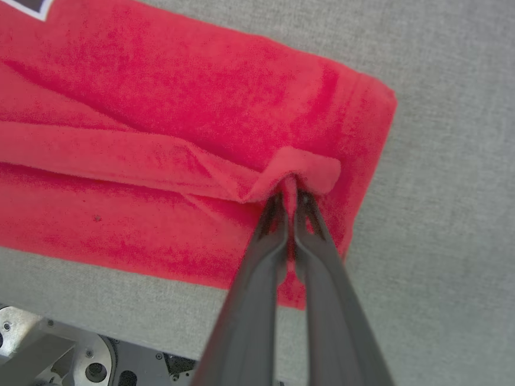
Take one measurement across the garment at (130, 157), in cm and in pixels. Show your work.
Real size ≈ 12.3 cm
Endpoints: (109, 267), (159, 10)
Size in pixels = √((159 - 109)² + (267 - 10)²) = 262 px
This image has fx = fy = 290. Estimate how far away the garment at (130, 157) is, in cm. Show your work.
Depth = focal length × real size / size in pixels = 290 × 12.3 / 262 = 13.6 cm
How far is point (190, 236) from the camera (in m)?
0.14
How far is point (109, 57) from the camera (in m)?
0.12
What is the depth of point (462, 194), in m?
0.14
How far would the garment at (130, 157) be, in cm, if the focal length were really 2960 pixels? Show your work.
Depth = focal length × real size / size in pixels = 2960 × 12.3 / 262 = 139.0 cm
